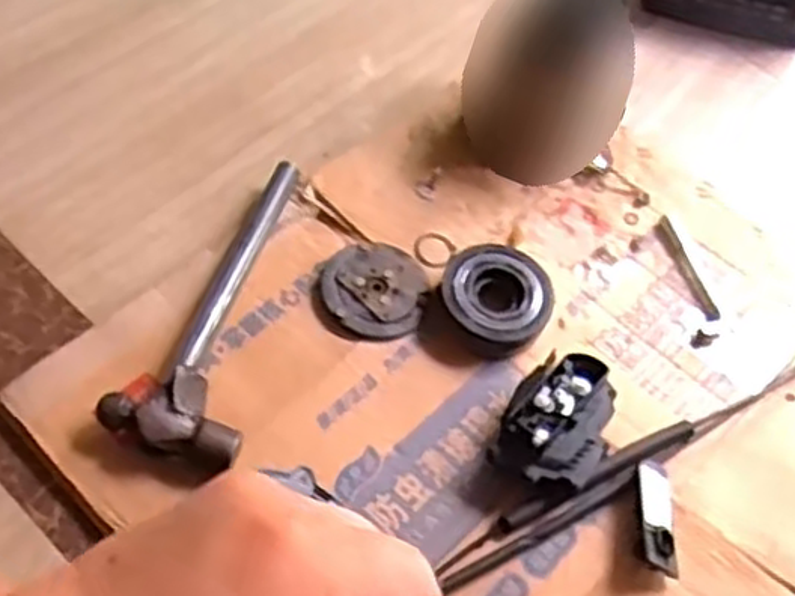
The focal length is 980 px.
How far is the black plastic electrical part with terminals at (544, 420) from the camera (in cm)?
85.9
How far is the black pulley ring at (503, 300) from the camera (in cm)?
94.1
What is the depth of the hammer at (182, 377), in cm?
91.3
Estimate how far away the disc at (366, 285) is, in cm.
94.9
